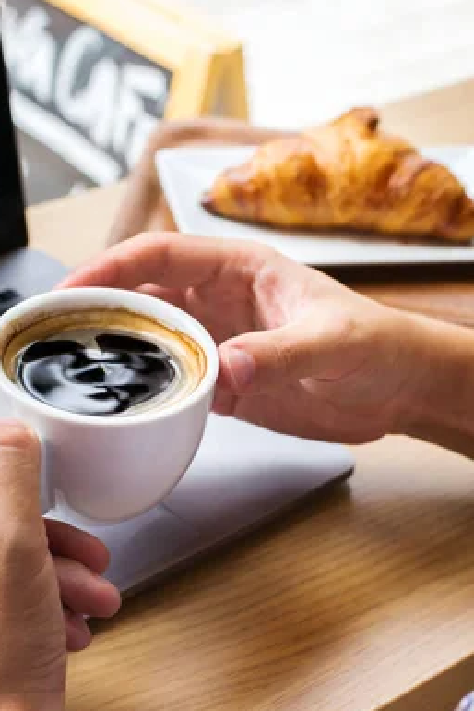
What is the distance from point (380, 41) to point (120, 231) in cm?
271

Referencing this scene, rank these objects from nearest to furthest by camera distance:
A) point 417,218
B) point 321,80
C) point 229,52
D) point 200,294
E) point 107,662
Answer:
1. point 107,662
2. point 200,294
3. point 417,218
4. point 229,52
5. point 321,80

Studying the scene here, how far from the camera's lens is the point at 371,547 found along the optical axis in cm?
67

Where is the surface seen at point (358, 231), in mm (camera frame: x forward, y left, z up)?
(972, -99, 100)

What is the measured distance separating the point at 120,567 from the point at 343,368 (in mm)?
169

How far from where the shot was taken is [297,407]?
709 millimetres

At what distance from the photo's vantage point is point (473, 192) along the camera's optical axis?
103cm

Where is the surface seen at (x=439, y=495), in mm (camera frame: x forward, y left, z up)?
(721, -123, -85)

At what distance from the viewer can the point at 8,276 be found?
2.81 ft

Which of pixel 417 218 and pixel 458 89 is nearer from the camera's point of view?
pixel 417 218

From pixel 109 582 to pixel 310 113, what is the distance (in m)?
2.56

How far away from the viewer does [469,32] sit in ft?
11.6

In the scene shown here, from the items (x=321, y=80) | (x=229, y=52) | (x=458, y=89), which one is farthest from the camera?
(x=321, y=80)

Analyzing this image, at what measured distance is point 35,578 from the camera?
49 cm

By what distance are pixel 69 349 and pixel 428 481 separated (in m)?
0.25

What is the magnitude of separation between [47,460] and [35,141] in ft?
4.13

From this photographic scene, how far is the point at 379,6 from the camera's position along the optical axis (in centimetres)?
373

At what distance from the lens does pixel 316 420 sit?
0.71 m

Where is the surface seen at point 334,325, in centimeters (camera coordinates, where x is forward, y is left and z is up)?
(67, -5, 2)

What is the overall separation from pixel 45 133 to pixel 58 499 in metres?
1.22

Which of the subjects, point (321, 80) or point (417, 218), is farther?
point (321, 80)

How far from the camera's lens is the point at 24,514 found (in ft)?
1.60

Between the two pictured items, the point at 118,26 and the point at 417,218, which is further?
the point at 118,26
